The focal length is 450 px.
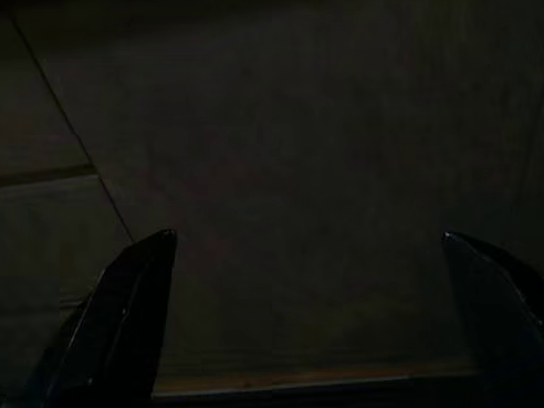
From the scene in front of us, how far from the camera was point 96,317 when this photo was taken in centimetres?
7.5

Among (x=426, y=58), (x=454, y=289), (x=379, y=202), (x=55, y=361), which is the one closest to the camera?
(x=55, y=361)

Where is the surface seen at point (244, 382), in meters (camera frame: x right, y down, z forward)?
(-0.052, 0.334, 0.855)

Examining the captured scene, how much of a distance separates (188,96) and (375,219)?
0.28 meters

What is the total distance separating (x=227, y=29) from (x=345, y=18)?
0.11m

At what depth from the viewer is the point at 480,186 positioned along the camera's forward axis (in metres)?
0.54

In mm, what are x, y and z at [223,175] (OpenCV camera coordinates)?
(-57, -36, 524)

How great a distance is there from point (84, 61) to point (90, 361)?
431 millimetres

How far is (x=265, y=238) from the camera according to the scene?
1.947 ft

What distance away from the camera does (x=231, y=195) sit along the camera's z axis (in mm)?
544

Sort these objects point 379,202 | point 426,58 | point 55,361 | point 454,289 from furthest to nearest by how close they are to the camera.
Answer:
point 379,202 → point 426,58 → point 454,289 → point 55,361

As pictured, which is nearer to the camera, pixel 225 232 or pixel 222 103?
pixel 222 103

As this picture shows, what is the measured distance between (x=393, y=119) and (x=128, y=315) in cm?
44.0

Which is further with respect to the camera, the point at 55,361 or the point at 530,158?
the point at 530,158

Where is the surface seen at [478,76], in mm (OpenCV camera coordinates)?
(209, -129, 441)

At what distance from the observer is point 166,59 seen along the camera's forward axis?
1.411ft

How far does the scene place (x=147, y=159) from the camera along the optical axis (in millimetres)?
511

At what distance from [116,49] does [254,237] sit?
28.7 cm

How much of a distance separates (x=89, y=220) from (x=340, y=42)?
38.6cm

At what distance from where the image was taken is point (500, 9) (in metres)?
0.40

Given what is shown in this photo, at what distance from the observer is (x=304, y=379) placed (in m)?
0.85

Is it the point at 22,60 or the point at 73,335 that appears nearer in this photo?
the point at 73,335

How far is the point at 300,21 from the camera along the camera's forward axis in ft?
1.33
